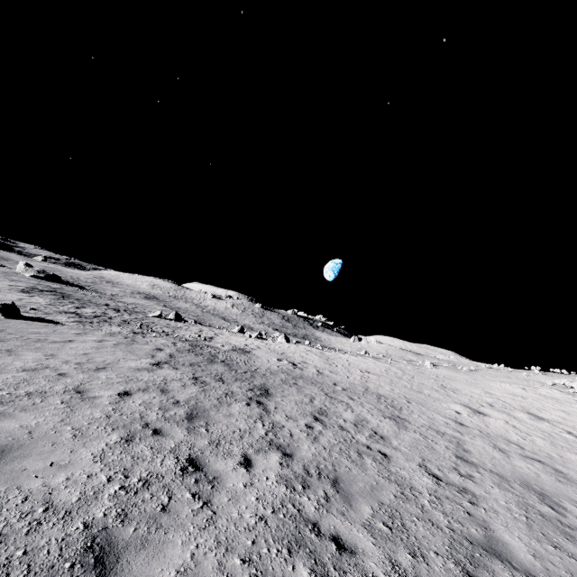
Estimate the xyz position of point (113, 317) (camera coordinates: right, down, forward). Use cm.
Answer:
(-1598, 267, 2630)

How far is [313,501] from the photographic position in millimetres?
5074

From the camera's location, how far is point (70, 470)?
4.40 metres

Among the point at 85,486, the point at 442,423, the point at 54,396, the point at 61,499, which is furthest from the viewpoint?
the point at 442,423

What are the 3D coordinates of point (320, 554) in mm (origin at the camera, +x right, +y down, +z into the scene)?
(441, 3668, 3973)

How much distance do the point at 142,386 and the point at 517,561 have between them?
919 centimetres

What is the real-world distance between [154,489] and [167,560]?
1.28m

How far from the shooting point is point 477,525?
5.50 meters

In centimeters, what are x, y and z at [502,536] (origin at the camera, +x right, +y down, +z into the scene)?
(393, 455, 529)

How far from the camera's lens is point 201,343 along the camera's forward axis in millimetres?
20141

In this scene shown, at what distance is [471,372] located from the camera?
24.1 m

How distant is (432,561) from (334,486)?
1.87 meters

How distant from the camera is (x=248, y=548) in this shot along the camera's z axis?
150 inches

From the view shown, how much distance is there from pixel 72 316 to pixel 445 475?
77.8ft

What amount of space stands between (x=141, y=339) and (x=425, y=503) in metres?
15.8

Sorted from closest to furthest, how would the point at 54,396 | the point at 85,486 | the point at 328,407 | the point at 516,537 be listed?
the point at 85,486 → the point at 516,537 → the point at 54,396 → the point at 328,407

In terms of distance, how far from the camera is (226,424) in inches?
293

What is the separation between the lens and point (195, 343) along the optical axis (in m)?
19.5

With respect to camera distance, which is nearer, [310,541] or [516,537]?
[310,541]

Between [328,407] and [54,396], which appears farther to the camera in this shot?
[328,407]

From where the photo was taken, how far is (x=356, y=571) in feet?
12.6

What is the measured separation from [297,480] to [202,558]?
8.16 ft
